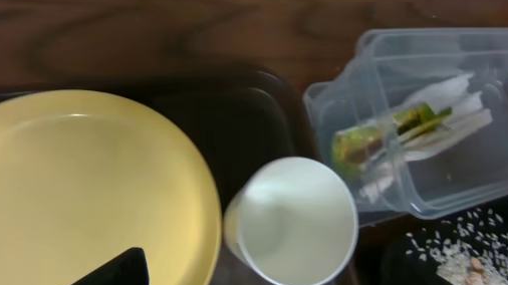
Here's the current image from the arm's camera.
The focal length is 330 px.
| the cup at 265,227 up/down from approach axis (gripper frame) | 9.9 cm down |
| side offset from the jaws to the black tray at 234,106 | 2.8 cm to the left |
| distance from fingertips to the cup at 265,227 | 17.1 cm |
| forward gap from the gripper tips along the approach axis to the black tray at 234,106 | 20.3 cm |
